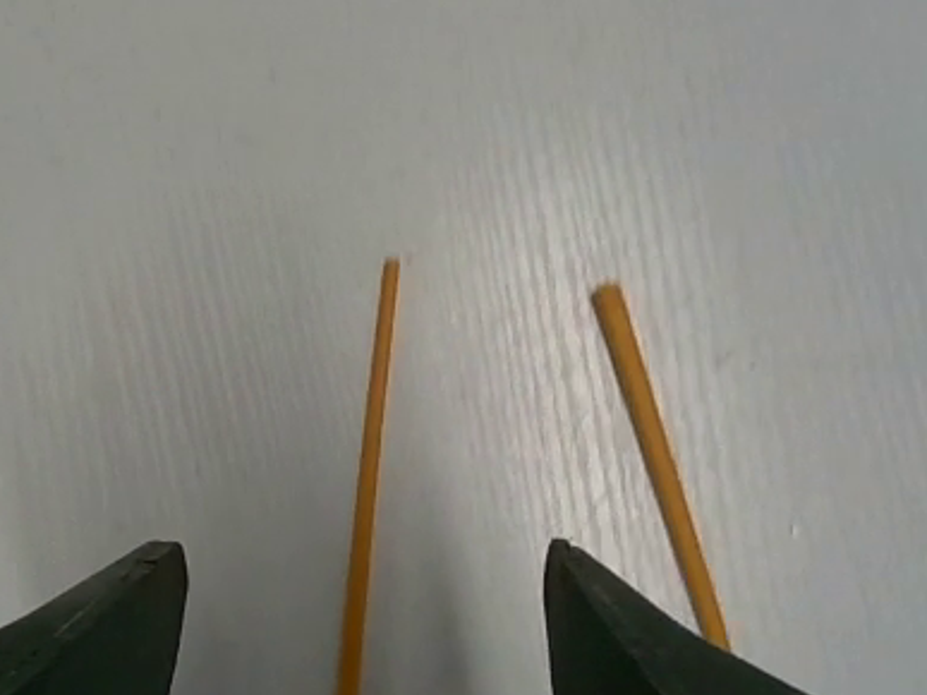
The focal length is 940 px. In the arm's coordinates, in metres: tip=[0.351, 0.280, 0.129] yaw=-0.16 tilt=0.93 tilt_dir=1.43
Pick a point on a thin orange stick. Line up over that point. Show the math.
Thin orange stick: pixel (348, 669)
Where the gripper would land: (390, 540)
Gap right in the picture ≈ -0.012 m
Gap up in the picture ≈ -0.035 m
Picture right, in the arm's axes = (cos(yaw), sin(yaw)) = (cos(-0.16), sin(-0.16)) = (0.987, -0.159)
Picture up, in the arm's axes = (-sin(yaw), cos(yaw)) = (0.159, 0.987)
Move = gap right × picture right + gap up × picture up = -0.012 × (0.987, -0.159) + (-0.035) × (0.159, 0.987) = (-0.017, -0.033) m
Goal = tip + move = (0.351, 0.280) + (-0.017, -0.033) = (0.334, 0.247) m
Distance to move = √((-0.017)² + (-0.033)²) = 0.037 m
Lined up before the move (within 0.02 m)? 0.037 ≥ 0.02, so no
